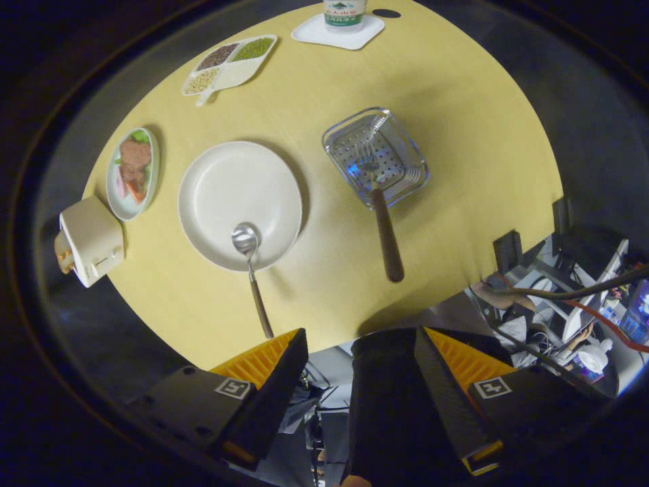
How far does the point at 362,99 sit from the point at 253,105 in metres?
0.166

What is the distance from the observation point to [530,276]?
1088 millimetres

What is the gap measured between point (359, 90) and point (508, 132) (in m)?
0.255

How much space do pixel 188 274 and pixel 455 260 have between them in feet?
1.660

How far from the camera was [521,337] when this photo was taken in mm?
608

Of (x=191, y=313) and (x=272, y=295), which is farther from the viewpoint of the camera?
(x=191, y=313)

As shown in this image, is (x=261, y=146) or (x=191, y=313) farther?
(x=191, y=313)

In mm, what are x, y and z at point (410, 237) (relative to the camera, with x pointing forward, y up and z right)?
(313, 12, 127)

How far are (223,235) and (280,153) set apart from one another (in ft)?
0.557

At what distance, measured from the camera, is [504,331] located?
66.6cm

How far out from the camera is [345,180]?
0.298m

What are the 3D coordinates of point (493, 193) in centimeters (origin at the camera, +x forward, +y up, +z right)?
(27.0, 9.9, 26.4)

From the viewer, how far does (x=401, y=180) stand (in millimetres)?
266

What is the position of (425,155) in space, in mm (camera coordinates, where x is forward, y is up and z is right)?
(269, 146, 137)

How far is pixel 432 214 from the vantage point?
0.297 meters

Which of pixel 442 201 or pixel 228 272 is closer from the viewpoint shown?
pixel 442 201

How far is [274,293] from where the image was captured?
378 millimetres

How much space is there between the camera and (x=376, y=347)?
0.349 meters

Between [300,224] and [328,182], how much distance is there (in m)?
0.079

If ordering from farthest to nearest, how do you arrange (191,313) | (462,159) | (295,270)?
(191,313), (295,270), (462,159)

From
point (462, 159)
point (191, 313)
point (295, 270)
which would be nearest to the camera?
point (462, 159)

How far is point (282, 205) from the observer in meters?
0.310

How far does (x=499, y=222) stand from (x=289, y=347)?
37.2 centimetres
